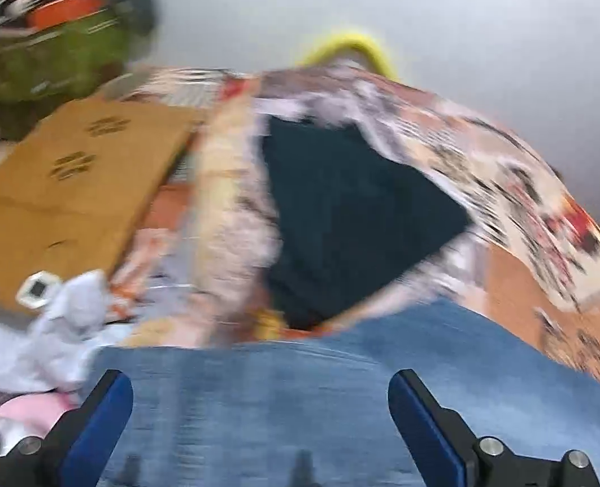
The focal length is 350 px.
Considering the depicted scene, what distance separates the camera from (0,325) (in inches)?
13.49

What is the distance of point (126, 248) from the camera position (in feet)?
1.402

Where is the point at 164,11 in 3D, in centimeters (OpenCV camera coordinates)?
(-54.6, -103.9, 118.6)

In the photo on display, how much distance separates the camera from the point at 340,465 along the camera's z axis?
0.180 meters

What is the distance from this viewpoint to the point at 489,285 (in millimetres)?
351

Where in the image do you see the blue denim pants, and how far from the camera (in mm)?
(259, 425), 203 mm

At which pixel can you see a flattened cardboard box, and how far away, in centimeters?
(61, 198), 42.3 centimeters

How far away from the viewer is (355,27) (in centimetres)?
123.0

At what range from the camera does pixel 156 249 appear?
444 mm

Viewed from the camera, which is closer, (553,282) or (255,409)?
(255,409)

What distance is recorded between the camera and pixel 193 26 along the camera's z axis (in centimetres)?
124.7

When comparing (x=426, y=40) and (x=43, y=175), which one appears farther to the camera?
(x=426, y=40)

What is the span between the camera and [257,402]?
21.6 centimetres

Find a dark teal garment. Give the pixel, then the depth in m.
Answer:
(350, 232), 0.426 m

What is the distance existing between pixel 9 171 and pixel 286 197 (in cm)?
48.5

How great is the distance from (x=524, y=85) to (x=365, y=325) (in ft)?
5.390

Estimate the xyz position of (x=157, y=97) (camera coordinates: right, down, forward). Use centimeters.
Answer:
(-32.3, -35.6, 72.2)

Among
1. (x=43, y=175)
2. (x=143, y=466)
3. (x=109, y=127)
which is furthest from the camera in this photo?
(x=109, y=127)

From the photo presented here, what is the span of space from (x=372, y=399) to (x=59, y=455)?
8.04 inches

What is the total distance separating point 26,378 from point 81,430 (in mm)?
397
